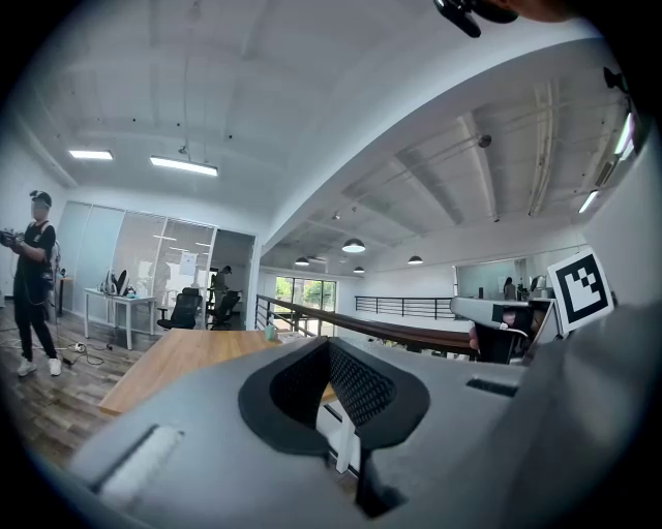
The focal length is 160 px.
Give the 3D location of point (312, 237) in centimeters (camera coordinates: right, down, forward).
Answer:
(-64.1, -100.8, 638.6)

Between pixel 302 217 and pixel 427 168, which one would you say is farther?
pixel 427 168

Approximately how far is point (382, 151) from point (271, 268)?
5670 millimetres

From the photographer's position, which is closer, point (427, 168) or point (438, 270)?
point (427, 168)

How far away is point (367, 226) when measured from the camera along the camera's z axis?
5.397 metres

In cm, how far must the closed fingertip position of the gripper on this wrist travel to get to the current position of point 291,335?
115.8

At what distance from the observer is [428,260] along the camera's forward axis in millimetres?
5683

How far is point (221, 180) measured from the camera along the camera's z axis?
2.960 m

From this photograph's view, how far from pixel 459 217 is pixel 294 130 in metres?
5.537

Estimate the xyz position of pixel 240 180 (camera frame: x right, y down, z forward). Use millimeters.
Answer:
(-2009, -1860, 3055)

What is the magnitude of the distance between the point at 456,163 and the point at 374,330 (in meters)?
3.840

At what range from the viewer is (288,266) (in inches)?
254.98

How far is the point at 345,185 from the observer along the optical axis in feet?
4.626

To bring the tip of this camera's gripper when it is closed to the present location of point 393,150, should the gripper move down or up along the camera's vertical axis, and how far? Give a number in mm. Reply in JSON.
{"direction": "up", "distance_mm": 880}

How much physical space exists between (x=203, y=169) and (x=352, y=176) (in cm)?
223.4

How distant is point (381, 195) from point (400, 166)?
3.439ft

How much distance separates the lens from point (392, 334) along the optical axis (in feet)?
2.192

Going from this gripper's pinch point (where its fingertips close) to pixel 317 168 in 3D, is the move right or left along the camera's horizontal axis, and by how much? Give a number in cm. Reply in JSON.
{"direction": "left", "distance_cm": 13.7}

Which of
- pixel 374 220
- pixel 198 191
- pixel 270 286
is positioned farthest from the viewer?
pixel 270 286

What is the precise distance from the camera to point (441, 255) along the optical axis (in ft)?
17.472

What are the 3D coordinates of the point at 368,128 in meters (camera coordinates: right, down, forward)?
(0.312, -1.026, 0.965)

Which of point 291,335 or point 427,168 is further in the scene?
point 427,168

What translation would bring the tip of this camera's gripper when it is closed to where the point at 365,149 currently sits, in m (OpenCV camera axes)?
(0.265, -0.874, 0.868)

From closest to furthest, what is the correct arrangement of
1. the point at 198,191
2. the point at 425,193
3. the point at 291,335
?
the point at 291,335 → the point at 198,191 → the point at 425,193

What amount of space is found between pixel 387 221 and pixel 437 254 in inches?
102.91

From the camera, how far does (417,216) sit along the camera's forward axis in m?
4.558

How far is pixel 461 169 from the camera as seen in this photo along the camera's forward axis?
252.6cm
